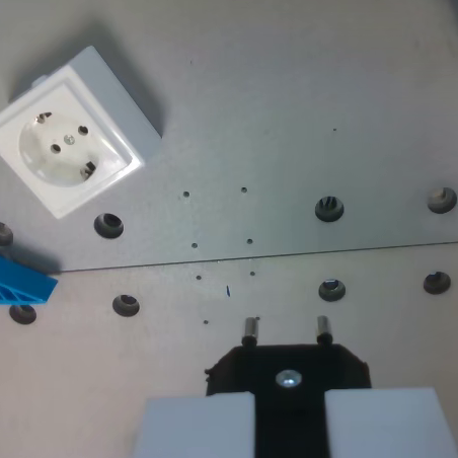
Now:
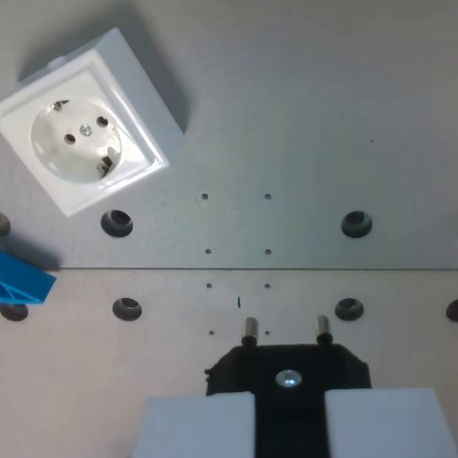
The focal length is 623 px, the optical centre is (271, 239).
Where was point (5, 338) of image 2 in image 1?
[17, 341]
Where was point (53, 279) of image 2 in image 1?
[55, 281]
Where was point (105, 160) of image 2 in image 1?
[89, 165]
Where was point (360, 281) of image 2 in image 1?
[339, 262]
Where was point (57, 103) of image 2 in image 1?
[40, 116]
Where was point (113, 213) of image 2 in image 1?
[105, 216]
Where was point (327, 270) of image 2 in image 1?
[307, 254]
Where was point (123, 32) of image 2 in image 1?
[97, 49]
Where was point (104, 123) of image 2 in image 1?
[85, 131]
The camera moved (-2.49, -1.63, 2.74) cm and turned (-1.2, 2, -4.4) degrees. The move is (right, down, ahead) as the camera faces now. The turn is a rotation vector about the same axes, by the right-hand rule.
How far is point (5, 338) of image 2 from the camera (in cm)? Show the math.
Match in image 1: (17, 341)
Lens distortion: small
Corrected for the turn = (17, 341) rotated by (1.2, -2, 4.4) degrees = (-15, 308)
Disparity in y = 308 − 338 = -30 px
Pixels from centre = 308 − 239 = 69 px
Depth = (focal length × move down − pixels from centre × move ahead) / disparity = (623 × (-1.63) − 69 × 2.74) / (-30) = (-1015.49 − 189.06) / (-30) = -1204.55 / (-30) = 40.2 cm
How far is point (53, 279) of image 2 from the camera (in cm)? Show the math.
Match in image 1: (55, 281)
Lens distortion: small
Corrected for the turn = (55, 281) rotated by (1.2, -2, 4.4) degrees = (28, 251)
Disparity in y = 251 − 279 = -28 px
Pixels from centre = 251 − 239 = 12 px
Depth = (focal length × move down − pixels from centre × move ahead) / disparity = (623 × (-1.63) − 12 × 2.74) / (-28) = (-1015.49 − 32.88) / (-28) = -1048.37 / (-28) = 37.4 cm
